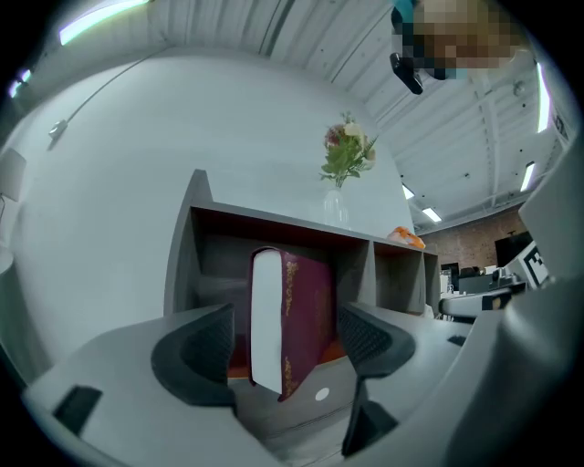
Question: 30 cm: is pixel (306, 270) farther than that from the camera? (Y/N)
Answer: N

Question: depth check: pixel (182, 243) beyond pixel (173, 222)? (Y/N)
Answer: N

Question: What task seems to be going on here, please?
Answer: Handling a book at a shelf

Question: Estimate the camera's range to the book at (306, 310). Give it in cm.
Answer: Around 15.1 cm

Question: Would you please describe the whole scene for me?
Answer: A gripper is positioned around a dark red book with gold decoration, in front of a grey shelf with open compartments. A vase of flowers and an orange item sit on top of the shelf, against a white wall. The room has a pale ceiling with bright strip lights, and a brownish wall and some furniture are visible in the background on the right.

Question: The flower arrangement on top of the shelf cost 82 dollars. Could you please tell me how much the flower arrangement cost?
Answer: The flower arrangement cost 82 dollars.

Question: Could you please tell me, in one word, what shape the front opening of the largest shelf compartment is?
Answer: Rectangular

